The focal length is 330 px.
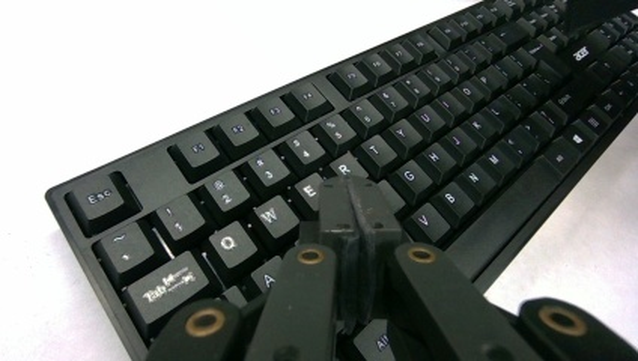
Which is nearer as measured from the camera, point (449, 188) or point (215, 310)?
point (215, 310)

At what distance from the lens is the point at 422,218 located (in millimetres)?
138

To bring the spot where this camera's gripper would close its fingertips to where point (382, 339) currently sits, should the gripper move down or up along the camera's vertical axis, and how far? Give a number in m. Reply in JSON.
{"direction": "down", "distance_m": 0.045}

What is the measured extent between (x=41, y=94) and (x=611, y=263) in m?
0.298

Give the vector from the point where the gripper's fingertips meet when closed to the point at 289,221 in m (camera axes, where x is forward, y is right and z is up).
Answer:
(0.011, -0.021, -0.008)

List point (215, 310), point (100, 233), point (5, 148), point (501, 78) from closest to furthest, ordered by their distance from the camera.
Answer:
1. point (215, 310)
2. point (100, 233)
3. point (5, 148)
4. point (501, 78)

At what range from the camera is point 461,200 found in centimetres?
14.6

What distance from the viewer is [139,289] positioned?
0.339 feet

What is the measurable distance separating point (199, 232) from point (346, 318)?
0.062 m

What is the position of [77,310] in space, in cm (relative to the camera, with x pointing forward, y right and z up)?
(11.3, -8.5, -4.6)

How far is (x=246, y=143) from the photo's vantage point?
0.446 feet

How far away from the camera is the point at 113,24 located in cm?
18.4

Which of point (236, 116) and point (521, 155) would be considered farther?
point (521, 155)

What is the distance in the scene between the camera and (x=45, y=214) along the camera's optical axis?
0.419 ft

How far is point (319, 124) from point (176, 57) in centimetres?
9.6

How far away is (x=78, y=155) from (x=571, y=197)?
0.841 feet

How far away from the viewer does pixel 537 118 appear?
0.186 meters

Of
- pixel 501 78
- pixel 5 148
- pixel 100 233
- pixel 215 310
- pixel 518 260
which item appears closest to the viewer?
pixel 215 310

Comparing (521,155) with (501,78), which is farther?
(501,78)

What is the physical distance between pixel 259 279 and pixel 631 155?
259 millimetres

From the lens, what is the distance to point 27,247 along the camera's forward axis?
12.1 cm

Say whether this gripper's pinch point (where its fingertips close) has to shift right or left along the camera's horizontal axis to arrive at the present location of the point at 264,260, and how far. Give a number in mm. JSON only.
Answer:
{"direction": "left", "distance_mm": 30}

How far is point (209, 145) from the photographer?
132mm

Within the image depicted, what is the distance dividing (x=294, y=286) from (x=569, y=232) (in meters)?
0.181

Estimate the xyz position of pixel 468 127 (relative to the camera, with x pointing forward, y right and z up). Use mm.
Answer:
(171, 78, 28)

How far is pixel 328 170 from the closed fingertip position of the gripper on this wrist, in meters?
0.030

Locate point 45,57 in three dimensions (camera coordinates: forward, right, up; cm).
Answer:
(16.3, -13.8, 6.2)
